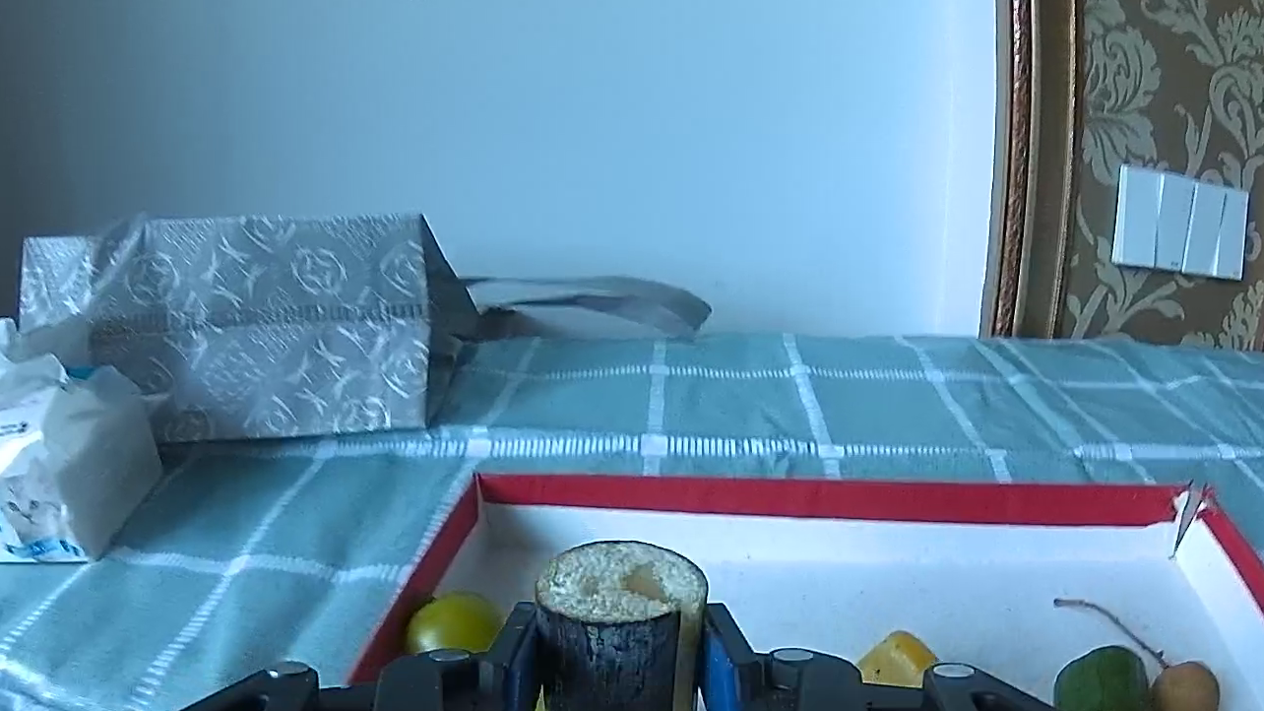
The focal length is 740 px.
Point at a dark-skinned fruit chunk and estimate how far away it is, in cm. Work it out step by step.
Location: (620, 654)
Endpoints: (544, 639), (696, 657)
Span in the image = √((696 − 544)² + (657 − 639)²) = 153 px
Actual span ≈ 2.7 cm
Distance from the camera = focal length × actual span ÷ span in the image = 740 × 2.7 ÷ 153 = 13.1 cm
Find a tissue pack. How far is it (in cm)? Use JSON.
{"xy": [18, 467], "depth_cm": 25.7}
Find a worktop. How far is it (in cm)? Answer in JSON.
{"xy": [136, 624], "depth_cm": 25.3}
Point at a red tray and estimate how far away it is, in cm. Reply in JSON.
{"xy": [825, 498], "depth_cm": 27.7}
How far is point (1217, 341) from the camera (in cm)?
55.8
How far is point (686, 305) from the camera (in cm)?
49.9
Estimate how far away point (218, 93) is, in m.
0.59
